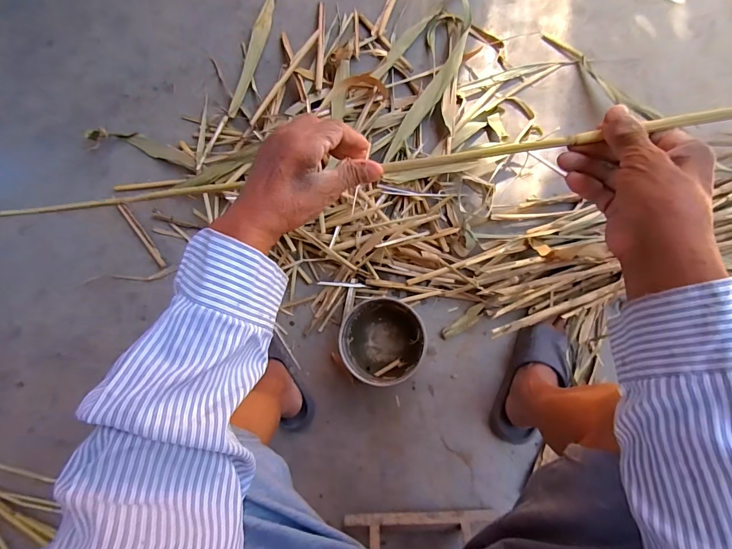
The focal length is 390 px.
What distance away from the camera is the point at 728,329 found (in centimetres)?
23.8

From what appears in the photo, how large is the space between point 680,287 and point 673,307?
0.56 inches

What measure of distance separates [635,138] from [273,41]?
2.840 ft

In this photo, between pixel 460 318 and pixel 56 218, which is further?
pixel 56 218

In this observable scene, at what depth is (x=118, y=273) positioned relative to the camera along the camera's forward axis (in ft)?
2.971

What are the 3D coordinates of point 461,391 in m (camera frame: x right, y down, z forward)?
(0.191, 0.234, 0.766)

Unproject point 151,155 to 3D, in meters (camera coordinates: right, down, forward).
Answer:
(-0.503, -0.280, 0.903)

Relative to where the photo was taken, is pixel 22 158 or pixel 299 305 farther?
pixel 22 158

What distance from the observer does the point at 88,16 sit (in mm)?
993

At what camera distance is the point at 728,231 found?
0.745 metres

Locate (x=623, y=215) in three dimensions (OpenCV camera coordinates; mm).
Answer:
(191, -44, 285)

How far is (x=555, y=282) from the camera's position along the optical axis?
72.3 centimetres

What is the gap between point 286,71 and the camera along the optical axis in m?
0.841

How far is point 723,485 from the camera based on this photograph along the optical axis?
23.1 centimetres

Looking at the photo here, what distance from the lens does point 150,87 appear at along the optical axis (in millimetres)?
951

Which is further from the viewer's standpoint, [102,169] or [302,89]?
[102,169]

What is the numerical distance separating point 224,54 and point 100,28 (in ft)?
1.193

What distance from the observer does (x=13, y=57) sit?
1.016 meters

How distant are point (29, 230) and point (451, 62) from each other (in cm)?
104.9

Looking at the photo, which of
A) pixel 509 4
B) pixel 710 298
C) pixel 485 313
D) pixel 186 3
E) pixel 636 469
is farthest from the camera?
pixel 186 3

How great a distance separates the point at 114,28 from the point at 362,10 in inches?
25.29

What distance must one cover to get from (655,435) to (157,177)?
1.003 metres

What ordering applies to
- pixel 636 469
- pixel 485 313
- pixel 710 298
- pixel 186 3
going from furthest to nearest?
pixel 186 3
pixel 485 313
pixel 636 469
pixel 710 298
